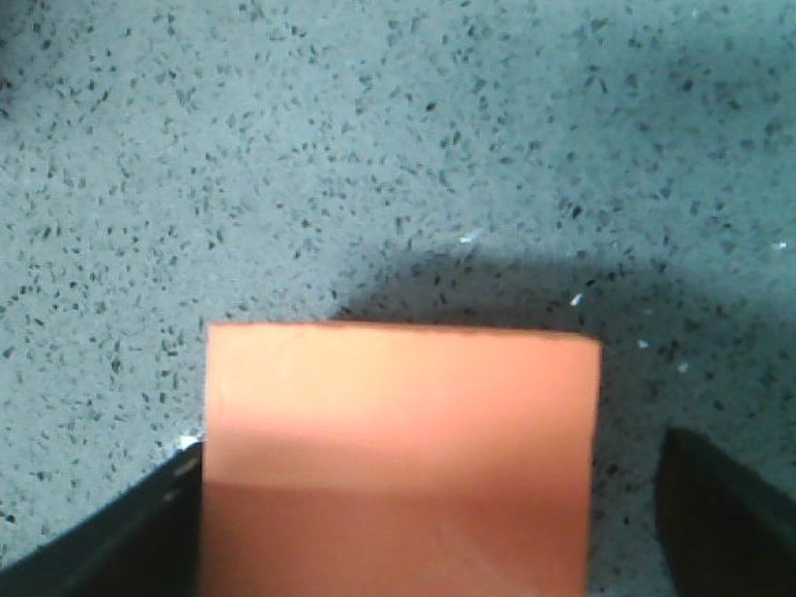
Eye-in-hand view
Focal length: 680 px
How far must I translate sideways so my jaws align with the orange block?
Left: 8 mm.
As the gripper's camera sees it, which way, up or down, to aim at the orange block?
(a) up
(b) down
(a)
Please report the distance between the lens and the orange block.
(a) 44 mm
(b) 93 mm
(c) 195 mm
(b)
